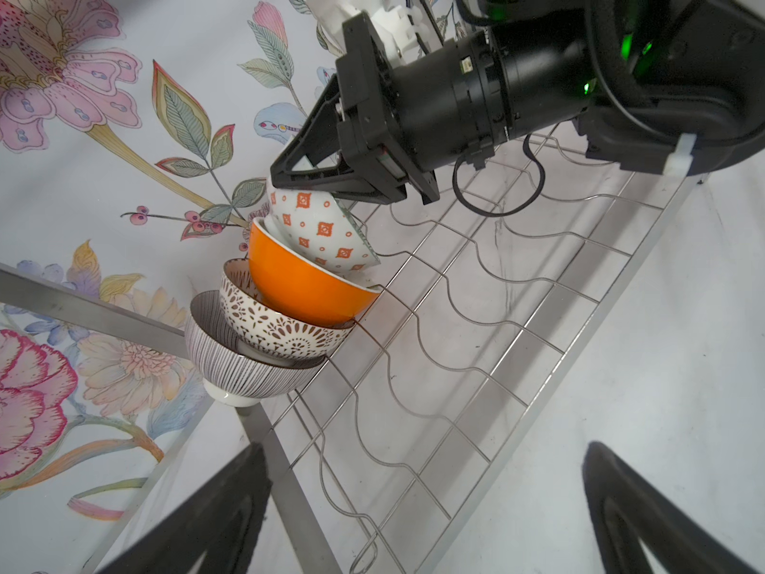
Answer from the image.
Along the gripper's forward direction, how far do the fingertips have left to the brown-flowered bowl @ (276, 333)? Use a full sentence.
The forward distance from the fingertips along the approach axis to the brown-flowered bowl @ (276, 333) is 12.8 centimeters.
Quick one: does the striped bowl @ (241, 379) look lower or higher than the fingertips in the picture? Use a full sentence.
In the picture, the striped bowl @ (241, 379) appears higher than the fingertips.
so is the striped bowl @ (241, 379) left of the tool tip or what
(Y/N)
Y
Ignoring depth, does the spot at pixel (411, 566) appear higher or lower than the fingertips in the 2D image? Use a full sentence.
The spot at pixel (411, 566) is lower in the 2D image.
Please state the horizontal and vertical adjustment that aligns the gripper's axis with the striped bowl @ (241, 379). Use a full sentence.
To center the striped bowl @ (241, 379) on the tool axis, the gripper moves 12.8 centimeters left and 7.3 centimeters down.
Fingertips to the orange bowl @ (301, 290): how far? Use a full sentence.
The distance from the fingertips to the orange bowl @ (301, 290) is 17.1 centimeters.
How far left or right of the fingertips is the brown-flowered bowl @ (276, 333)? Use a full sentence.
To line the gripper up with the brown-flowered bowl @ (276, 333), it needs to move 10.4 centimeters left.
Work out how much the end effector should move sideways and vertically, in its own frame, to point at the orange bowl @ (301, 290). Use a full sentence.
The sideways and vertical offset from the gripper's axis to the orange bowl @ (301, 290) is 8.8 centimeters left and 2.4 centimeters down.
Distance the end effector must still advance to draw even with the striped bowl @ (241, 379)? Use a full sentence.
The gripper's remaining advance to be level with the striped bowl @ (241, 379) is 11.2 centimeters.
